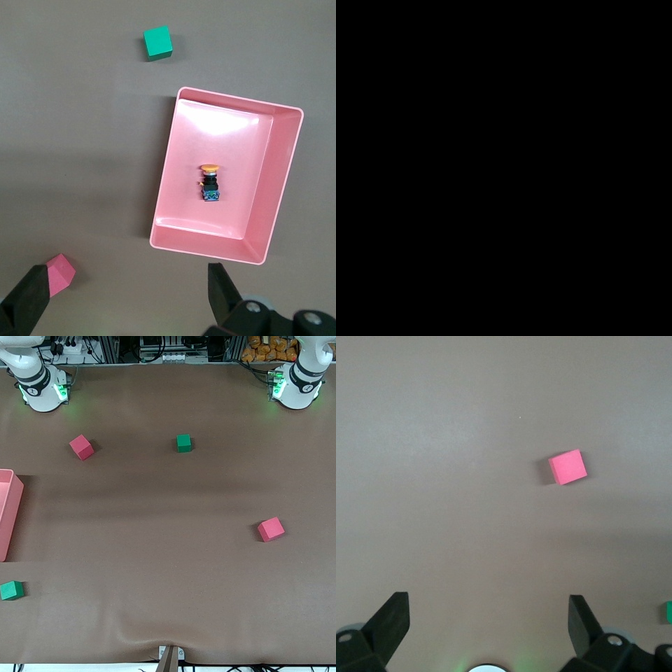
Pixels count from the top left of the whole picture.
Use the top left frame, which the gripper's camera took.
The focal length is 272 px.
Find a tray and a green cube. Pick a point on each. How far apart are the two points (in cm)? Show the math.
Tray: at (163, 175), depth ≈ 57.5 cm
Green cube: at (157, 42), depth ≈ 54.1 cm
Difference across the image ≈ 26.9 cm
Depth difference = 57.5 - 54.1 = 3.4 cm
Straight-line distance = √(difference across the image² + depth difference²) = √(26.9² + 3.4²) = 27.1 cm
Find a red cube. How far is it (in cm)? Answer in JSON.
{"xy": [59, 273], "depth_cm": 60.3}
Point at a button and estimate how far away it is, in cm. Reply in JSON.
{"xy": [209, 184], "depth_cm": 60.0}
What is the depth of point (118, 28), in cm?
57.7
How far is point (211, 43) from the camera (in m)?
0.578
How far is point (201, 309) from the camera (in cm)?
68.1
